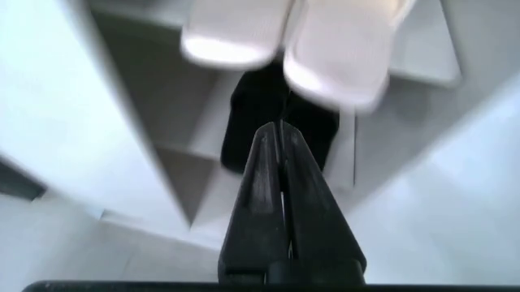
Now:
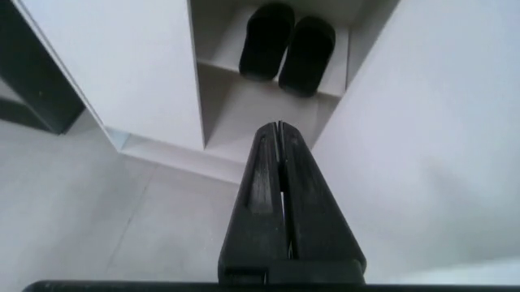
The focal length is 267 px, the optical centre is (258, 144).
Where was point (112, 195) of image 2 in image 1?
[90, 272]
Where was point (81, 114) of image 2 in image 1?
hidden
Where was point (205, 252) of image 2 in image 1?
out of view
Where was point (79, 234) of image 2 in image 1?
out of view
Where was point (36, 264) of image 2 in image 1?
out of view
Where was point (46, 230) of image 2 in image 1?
out of view
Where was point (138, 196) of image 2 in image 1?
[120, 273]
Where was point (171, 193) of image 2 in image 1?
[158, 268]
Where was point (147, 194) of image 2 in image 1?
[130, 270]
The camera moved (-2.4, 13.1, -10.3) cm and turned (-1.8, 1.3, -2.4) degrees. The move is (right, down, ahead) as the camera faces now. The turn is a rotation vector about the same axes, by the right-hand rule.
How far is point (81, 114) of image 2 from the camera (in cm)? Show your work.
Match in image 1: hidden, so can't triangulate
Estimated depth ~ 84.9 cm
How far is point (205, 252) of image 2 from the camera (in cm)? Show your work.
Match in image 1: out of view, so can't triangulate
Estimated depth ~ 67.0 cm
